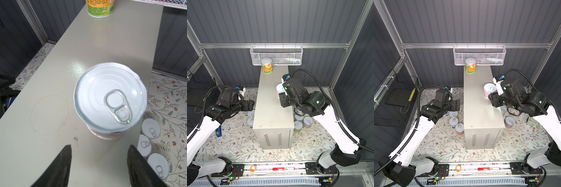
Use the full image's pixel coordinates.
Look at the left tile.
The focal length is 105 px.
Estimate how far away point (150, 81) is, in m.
0.58
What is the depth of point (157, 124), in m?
0.43
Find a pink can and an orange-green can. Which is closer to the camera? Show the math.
Pink can: pixel (109, 97), depth ≈ 10.7 cm
Orange-green can: pixel (100, 8), depth ≈ 25.0 cm
Compare the depths: 10.7 < 25.0
Answer: pink can
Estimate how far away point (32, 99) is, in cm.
18.0
